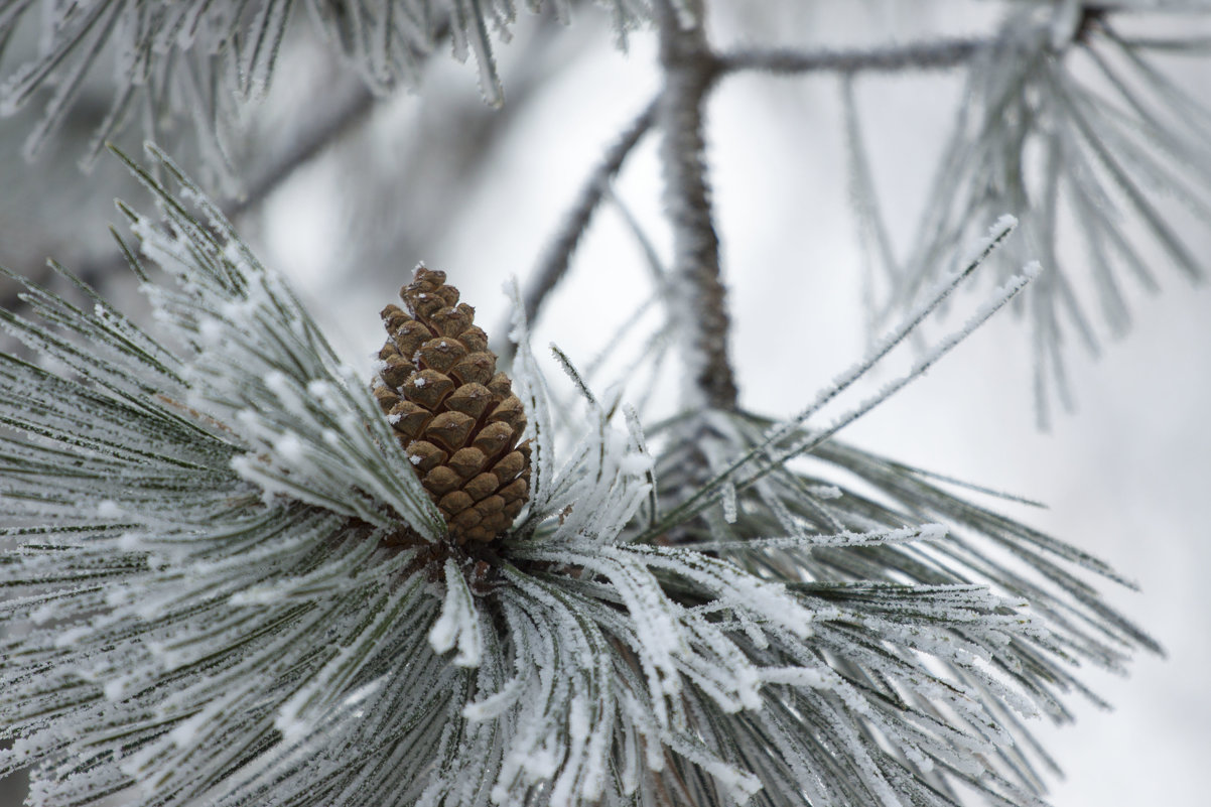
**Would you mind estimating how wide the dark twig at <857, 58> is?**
Approximately 0.7 centimeters

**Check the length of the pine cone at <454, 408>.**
Approximately 6.5 centimeters

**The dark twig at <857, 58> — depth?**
Approximately 47.3 centimeters

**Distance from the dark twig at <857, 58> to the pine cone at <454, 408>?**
Approximately 26.8 centimeters

